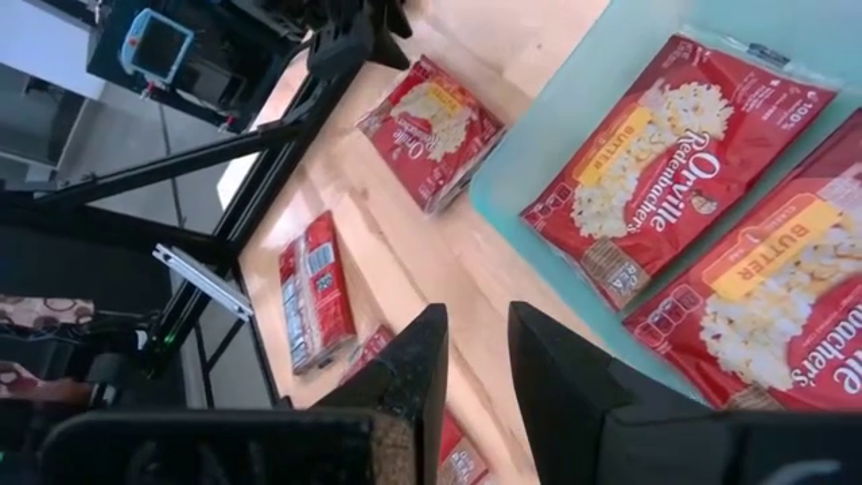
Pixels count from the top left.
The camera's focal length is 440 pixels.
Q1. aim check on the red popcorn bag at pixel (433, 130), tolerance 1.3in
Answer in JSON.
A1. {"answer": true}

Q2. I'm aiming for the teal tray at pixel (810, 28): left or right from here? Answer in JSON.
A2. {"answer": "right"}

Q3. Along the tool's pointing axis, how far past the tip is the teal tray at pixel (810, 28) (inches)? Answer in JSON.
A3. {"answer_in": 6.6}

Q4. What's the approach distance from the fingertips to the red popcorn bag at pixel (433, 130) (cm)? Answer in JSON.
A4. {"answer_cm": 32.6}

